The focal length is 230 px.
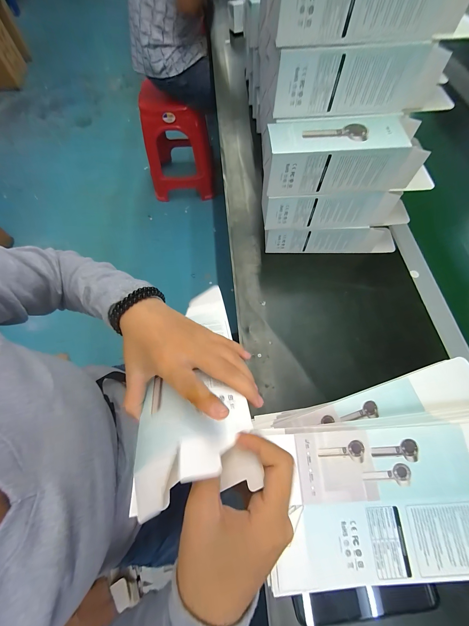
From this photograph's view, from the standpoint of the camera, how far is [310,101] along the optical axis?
0.275 metres

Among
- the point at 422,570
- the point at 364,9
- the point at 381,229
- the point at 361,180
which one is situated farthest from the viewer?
the point at 381,229

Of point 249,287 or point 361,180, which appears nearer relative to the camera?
point 361,180

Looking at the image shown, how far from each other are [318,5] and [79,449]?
463mm

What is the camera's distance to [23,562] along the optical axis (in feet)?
0.506

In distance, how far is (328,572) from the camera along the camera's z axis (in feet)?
0.639

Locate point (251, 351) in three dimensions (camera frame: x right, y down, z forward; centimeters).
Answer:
(2.7, 5.9, 35.9)

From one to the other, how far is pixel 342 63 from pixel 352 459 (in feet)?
1.341

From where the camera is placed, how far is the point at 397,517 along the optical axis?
0.671 ft

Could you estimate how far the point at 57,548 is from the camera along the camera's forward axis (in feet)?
0.548

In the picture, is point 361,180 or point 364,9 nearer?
point 364,9

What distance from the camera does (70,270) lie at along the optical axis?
0.297m

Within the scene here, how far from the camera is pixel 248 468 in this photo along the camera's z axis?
0.170m

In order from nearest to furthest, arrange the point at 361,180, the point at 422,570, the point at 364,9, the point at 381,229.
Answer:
1. the point at 422,570
2. the point at 364,9
3. the point at 361,180
4. the point at 381,229

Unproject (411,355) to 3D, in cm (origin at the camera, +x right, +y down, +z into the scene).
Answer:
(25.9, 6.3, 33.9)

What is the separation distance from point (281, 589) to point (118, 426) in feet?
0.880

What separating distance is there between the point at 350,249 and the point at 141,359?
387 millimetres

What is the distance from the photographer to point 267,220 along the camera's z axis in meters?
0.355

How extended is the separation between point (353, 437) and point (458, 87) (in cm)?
98.4

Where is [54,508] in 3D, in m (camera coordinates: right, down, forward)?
(-0.137, 0.149, 0.177)

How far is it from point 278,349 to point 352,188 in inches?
9.74

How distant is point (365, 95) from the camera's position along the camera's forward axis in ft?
0.904

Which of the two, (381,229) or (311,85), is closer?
(311,85)
